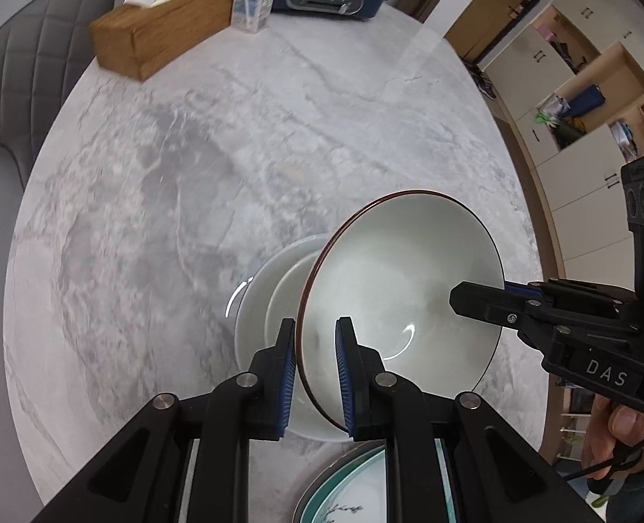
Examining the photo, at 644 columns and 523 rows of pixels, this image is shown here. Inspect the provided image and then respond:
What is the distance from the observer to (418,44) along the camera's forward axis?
0.609 m

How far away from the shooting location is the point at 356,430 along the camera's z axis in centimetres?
6.7

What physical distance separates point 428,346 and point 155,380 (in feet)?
0.791

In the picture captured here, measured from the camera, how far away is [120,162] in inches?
10.49

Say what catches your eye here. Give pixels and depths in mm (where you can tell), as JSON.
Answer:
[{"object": "small carton", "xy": [249, 2]}, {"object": "teal-rimmed plate", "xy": [326, 506]}, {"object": "white plate", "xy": [259, 309], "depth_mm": 207}, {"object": "wooden tissue box", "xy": [156, 38]}, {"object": "desk", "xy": [191, 171], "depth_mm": 291}, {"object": "bowl", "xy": [396, 283], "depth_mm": 168}]

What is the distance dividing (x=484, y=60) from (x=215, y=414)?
13.738 feet

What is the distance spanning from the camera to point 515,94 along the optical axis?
88.47 inches

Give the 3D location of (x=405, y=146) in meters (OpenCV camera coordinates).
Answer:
(0.132, -0.183, 0.404)

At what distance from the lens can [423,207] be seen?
148 mm

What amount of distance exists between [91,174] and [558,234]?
10.583 ft

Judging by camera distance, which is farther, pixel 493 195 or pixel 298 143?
pixel 493 195

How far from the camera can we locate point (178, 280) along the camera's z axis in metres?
0.252

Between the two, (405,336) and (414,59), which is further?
(414,59)

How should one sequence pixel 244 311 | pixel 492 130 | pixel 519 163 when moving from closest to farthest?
pixel 244 311
pixel 492 130
pixel 519 163

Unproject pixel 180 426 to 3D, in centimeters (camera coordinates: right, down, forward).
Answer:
(-4.1, 4.8, 6.3)

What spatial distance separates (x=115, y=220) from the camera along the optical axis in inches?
9.72

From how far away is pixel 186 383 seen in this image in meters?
0.224

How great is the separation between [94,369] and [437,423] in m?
0.299
